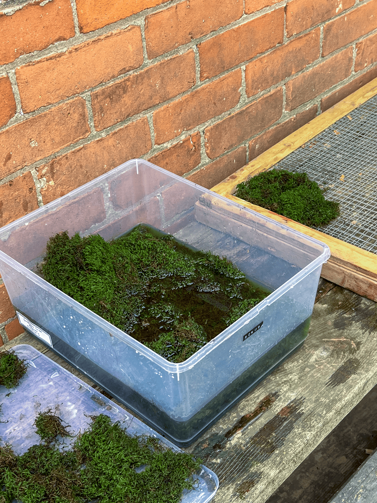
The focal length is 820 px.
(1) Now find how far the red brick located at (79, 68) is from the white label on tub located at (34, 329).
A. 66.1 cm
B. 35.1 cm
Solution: B. 35.1 cm
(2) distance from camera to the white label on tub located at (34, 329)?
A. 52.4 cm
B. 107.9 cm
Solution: B. 107.9 cm
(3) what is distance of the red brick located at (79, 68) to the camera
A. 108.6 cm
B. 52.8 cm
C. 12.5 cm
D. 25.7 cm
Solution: A. 108.6 cm
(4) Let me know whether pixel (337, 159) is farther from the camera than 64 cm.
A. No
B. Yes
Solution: B. Yes
